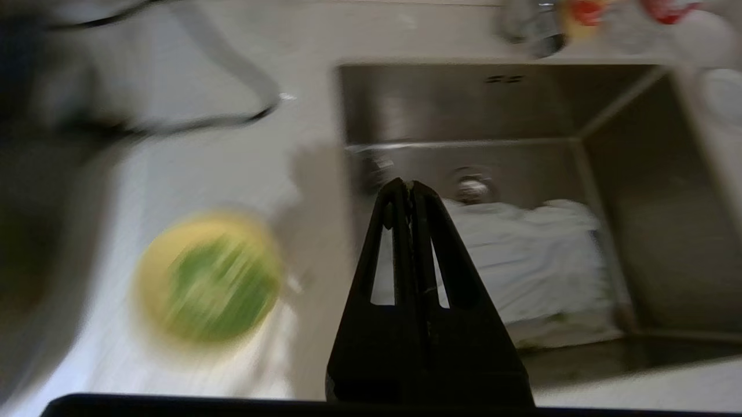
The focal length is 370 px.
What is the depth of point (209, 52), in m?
0.434
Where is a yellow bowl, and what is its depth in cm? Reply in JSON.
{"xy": [210, 271], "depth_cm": 34.3}
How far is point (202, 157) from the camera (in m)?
0.388
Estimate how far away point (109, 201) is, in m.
0.367
